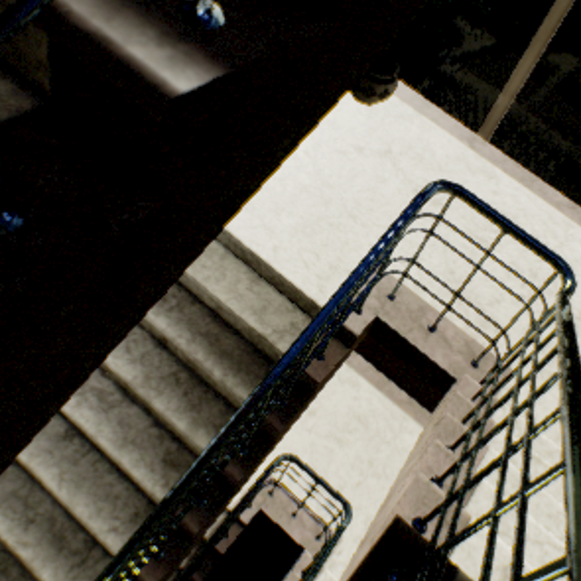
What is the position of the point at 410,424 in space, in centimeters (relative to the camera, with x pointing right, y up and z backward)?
(145, -156, -740)

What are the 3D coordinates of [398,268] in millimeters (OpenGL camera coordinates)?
(711, 145, -3986)

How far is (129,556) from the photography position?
2794 millimetres

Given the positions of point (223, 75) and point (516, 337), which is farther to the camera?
point (516, 337)

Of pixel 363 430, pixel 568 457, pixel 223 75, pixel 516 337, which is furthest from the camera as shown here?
pixel 363 430

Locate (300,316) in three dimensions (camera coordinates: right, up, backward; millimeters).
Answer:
(79, -146, -3817)

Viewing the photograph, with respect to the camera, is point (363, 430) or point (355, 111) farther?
point (363, 430)

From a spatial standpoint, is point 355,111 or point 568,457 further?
point 355,111

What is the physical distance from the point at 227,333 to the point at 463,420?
153 centimetres

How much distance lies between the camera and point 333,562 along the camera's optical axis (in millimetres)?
6330

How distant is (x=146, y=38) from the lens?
0.74 m

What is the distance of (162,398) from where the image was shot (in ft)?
12.2

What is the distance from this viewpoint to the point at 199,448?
3592mm

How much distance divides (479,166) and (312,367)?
7.59 feet

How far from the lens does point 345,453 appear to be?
701 centimetres

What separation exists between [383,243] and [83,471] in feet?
7.09

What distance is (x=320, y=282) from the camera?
3773 millimetres

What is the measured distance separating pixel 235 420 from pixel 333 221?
1.70 metres

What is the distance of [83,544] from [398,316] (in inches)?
85.3

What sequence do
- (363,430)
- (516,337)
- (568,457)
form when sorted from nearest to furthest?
(568,457) → (516,337) → (363,430)

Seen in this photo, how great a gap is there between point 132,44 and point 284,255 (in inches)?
123

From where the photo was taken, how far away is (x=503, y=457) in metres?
1.62

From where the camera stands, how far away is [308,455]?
6907 millimetres
